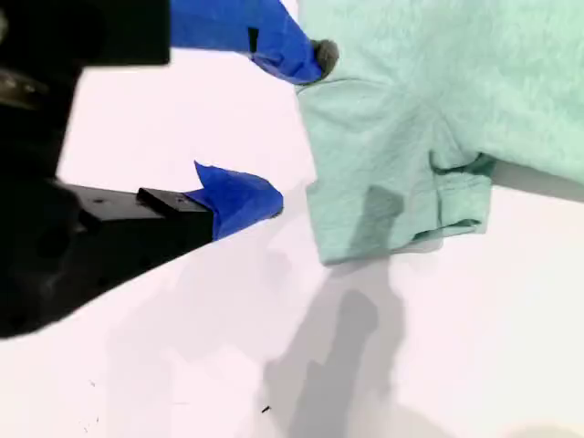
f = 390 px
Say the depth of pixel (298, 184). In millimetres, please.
183
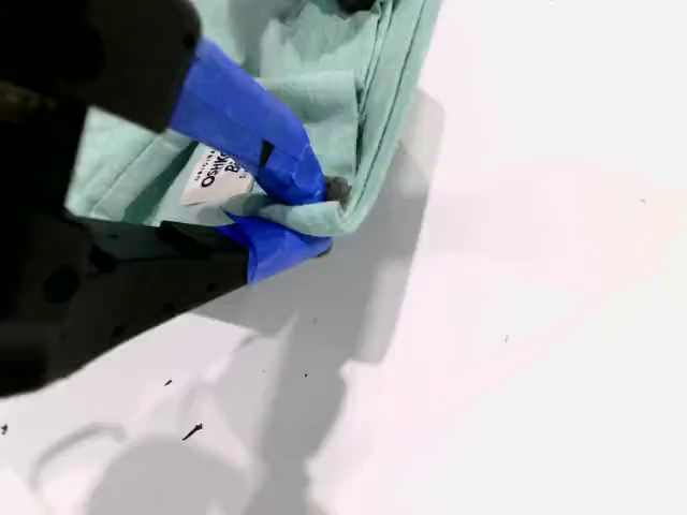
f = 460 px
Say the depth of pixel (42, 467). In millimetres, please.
149
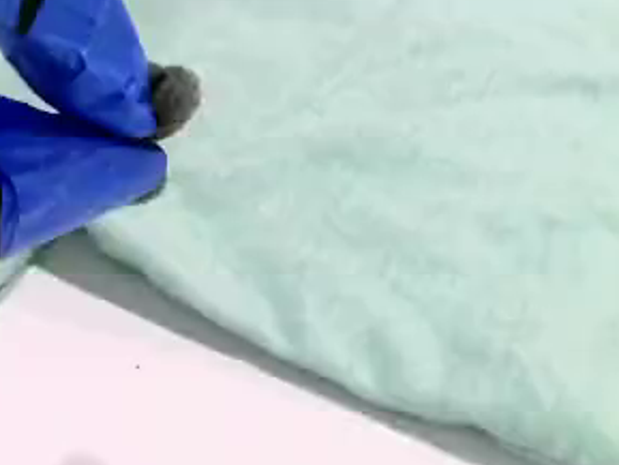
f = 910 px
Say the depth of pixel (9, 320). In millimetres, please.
158
